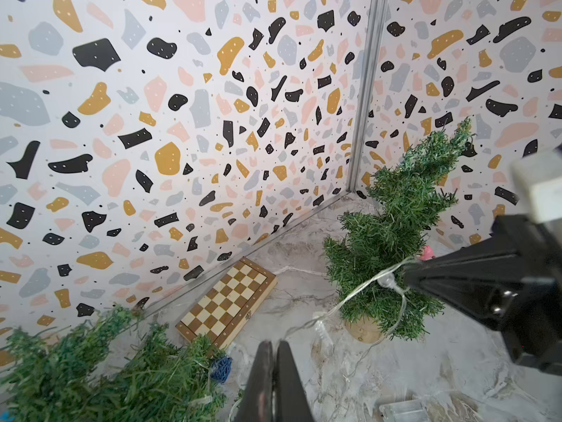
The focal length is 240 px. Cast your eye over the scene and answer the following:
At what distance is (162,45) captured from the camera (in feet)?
1.368

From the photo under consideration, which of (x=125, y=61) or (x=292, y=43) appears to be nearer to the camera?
(x=125, y=61)

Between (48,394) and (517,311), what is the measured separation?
13.14 inches

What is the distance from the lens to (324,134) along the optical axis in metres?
0.764

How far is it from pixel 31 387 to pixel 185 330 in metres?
0.405

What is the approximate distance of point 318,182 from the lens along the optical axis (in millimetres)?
847

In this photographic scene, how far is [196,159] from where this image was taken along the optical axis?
542mm

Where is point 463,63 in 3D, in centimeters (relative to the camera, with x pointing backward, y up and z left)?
(-58.0, 32.6, -43.4)

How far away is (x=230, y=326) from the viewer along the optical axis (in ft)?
1.732

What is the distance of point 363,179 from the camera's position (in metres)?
0.940

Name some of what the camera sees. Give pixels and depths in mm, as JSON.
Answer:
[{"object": "plain tree", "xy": [392, 234], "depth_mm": 336}]

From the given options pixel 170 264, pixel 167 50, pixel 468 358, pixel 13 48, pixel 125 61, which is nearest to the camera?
pixel 13 48

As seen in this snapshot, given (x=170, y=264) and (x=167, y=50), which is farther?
(x=170, y=264)

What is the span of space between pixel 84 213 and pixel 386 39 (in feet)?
2.816

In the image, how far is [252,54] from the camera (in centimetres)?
51.9

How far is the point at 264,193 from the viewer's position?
28.22 inches

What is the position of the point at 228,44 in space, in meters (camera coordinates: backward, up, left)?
(-0.482, 0.310, 0.105)

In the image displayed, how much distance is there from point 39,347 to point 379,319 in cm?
38.0
